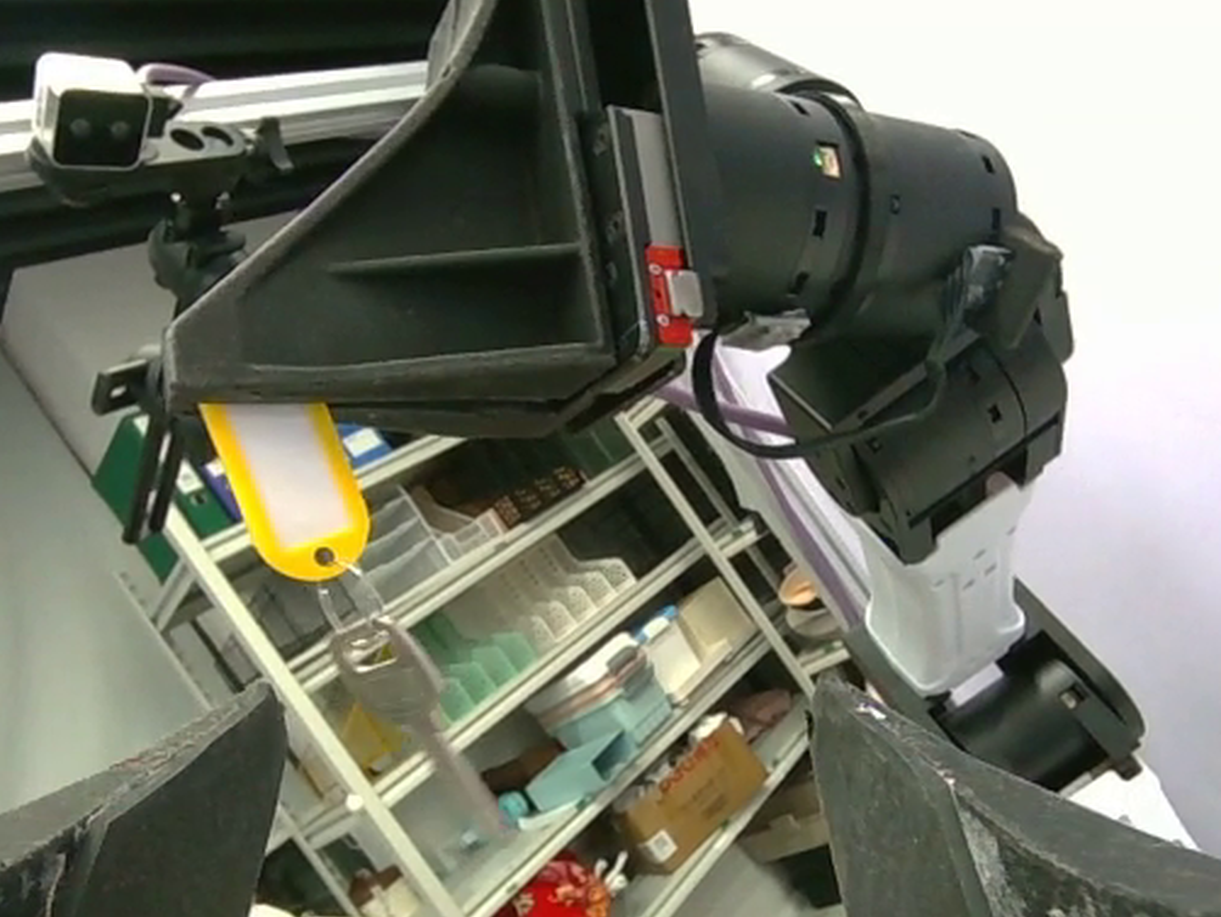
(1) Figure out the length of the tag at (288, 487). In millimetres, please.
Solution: I'd say 35 millimetres.
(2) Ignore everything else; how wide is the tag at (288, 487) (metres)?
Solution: Approximately 0.022 metres.
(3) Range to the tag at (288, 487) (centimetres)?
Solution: Close to 17.1 centimetres.
